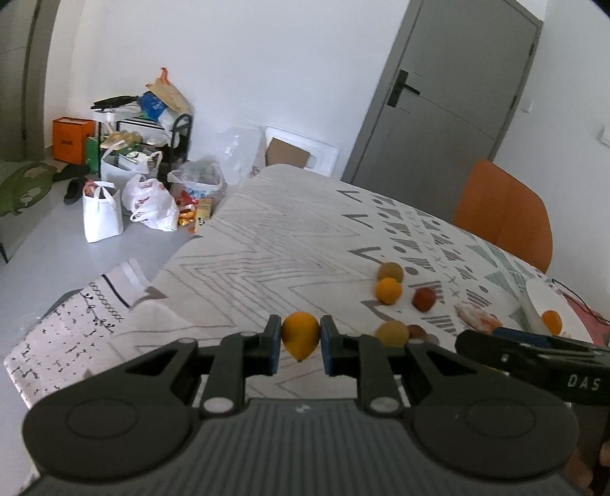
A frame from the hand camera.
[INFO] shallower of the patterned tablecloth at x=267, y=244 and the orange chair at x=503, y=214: patterned tablecloth
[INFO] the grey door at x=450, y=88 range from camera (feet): 4.3
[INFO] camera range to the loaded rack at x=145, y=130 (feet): 4.7
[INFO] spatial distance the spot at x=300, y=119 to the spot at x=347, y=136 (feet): 1.0
